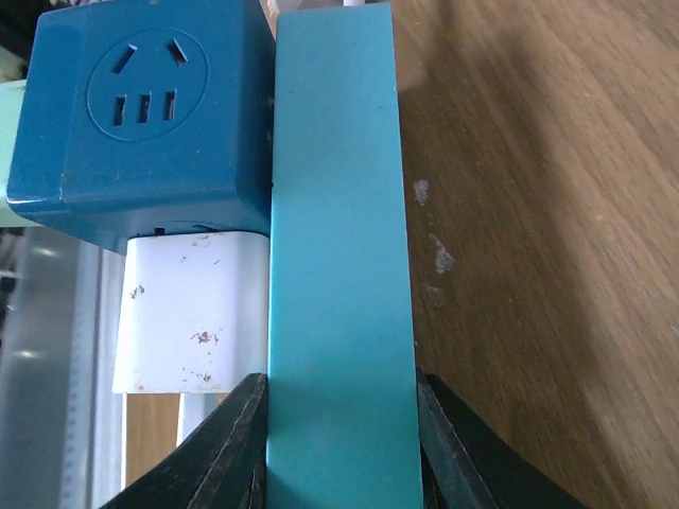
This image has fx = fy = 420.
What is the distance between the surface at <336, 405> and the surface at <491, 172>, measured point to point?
79 millimeters
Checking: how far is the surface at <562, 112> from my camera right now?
108 millimeters
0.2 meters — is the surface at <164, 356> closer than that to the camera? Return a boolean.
true
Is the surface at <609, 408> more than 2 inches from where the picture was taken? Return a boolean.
true
